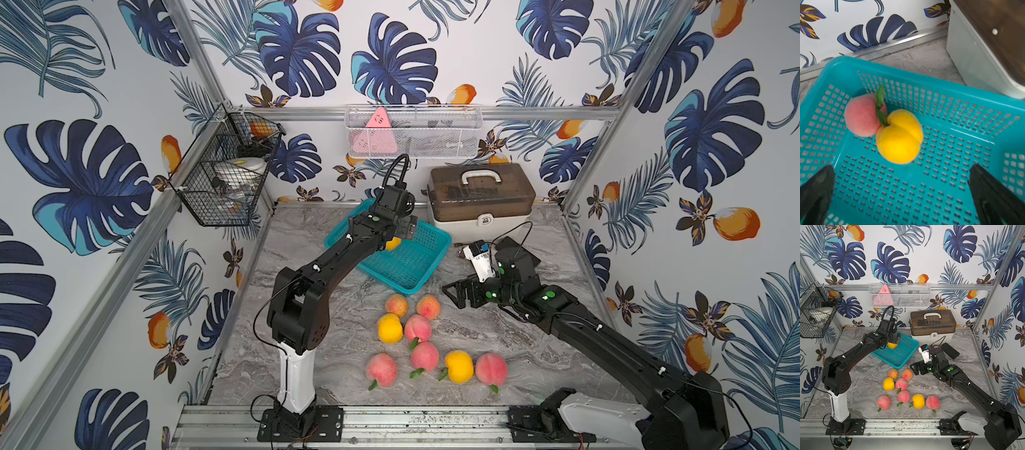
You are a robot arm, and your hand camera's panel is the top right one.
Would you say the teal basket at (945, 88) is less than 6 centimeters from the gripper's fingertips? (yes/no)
no
